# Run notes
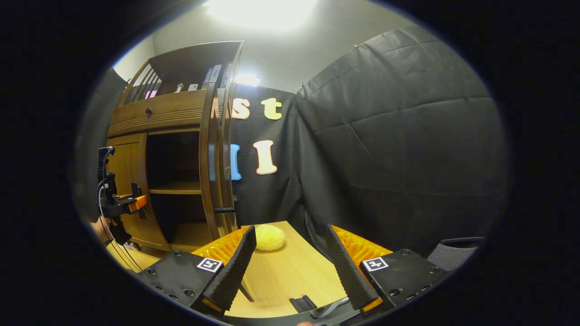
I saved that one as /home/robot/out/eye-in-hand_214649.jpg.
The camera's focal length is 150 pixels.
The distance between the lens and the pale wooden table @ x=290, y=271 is 16.9 inches.
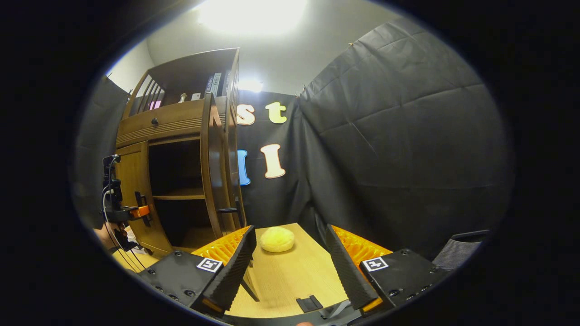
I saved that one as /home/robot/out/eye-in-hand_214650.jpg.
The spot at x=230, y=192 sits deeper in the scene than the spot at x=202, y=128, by 10.3 inches.
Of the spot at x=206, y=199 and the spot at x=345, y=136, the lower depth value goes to the spot at x=206, y=199.
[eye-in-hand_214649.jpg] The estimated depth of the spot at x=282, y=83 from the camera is 61.3 inches.
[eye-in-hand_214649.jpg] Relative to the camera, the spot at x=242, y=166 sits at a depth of 47.5 inches.
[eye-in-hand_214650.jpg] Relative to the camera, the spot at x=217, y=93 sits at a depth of 21.8 inches.
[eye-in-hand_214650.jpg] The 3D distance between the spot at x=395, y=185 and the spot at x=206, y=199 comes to 27.0 inches.
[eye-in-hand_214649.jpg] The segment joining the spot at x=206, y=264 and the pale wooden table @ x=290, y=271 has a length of 21.6 inches.
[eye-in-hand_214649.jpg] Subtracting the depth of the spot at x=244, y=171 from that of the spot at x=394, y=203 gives -27.4 inches.
